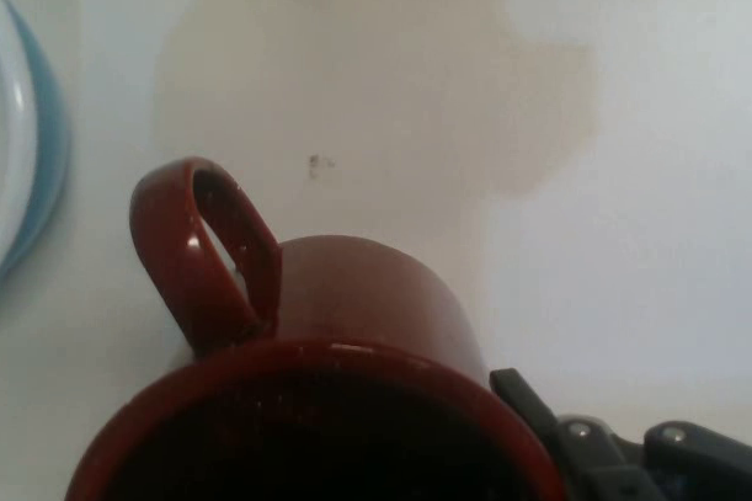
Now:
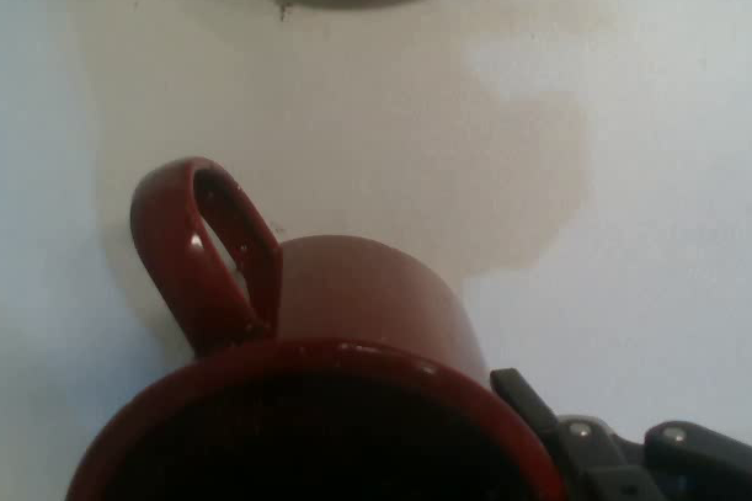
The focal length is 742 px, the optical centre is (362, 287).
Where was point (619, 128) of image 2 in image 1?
[636, 77]
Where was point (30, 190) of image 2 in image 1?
[126, 119]
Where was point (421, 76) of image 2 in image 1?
[459, 27]
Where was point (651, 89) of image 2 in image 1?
[666, 42]
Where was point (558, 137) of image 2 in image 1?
[579, 83]
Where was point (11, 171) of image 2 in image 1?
[111, 103]
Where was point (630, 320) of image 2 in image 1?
[639, 252]
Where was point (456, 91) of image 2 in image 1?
[489, 41]
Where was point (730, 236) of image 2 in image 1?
[735, 178]
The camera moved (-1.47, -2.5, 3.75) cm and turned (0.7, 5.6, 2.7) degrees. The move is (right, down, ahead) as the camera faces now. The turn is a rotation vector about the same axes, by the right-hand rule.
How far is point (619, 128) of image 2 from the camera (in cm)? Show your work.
Match in image 1: (636, 77)
Lens distortion: small
Without the rotation = (636, 77) rotated by (-0.7, -5.6, -2.7) degrees = (546, 82)
Parallax in x = 546 − 619 = -73 px
Pixels from centre = 546 − 362 = 184 px
Depth = (focal length × move right − pixels from centre × move ahead) ÷ parallax = (742 × (-1.47) − 184 × 3.75) ÷ (-73) = (-1090.74 − 690) ÷ (-73) = -1780.74 ÷ (-73) = 24.4 cm
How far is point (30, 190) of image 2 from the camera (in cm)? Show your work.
Match in image 1: (126, 119)
Lens distortion: small
Without the rotation = (126, 119) rotated by (-0.7, -5.6, -2.7) degrees = (36, 136)
Parallax in y = 136 − 190 = -54 px
Pixels from centre = 136 − 287 = -151 px
Depth = (focal length × move down − pixels from centre × move ahead) ÷ parallax = (742 × (-2.5) − (-151) × 3.75) ÷ (-54) = (-1855 − (-566.25)) ÷ (-54) = -1288.75 ÷ (-54) = 23.9 cm
